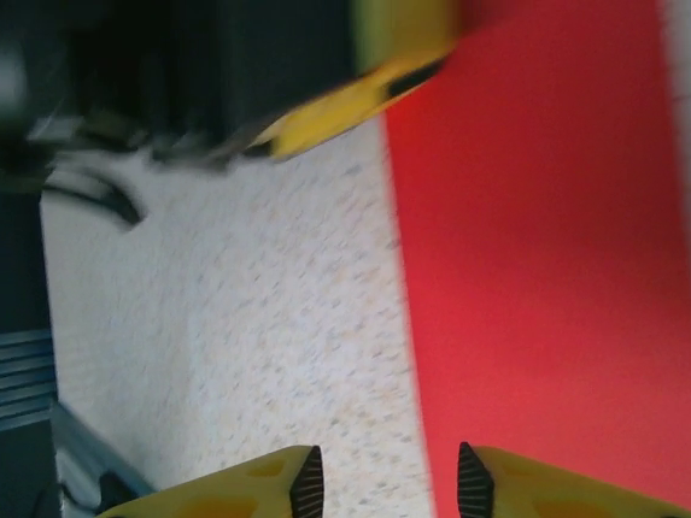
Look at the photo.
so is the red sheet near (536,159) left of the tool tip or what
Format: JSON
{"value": false}
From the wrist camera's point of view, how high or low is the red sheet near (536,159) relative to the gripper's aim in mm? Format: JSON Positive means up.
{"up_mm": 44}
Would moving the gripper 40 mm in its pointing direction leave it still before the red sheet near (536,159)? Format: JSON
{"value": true}
